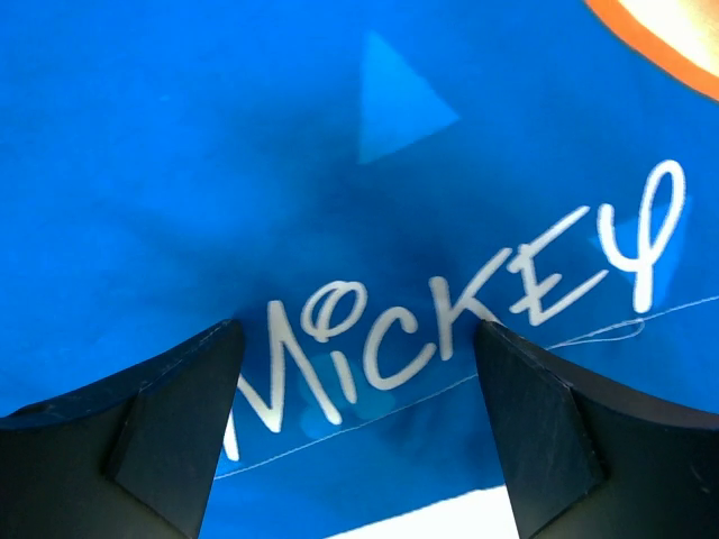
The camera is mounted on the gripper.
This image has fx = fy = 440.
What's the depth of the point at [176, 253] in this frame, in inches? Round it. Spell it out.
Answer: six inches
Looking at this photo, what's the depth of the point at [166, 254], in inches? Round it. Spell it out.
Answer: six inches
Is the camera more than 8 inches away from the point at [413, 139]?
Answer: no
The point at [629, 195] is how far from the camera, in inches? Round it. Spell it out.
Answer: five inches
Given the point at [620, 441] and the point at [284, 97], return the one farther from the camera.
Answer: the point at [284, 97]
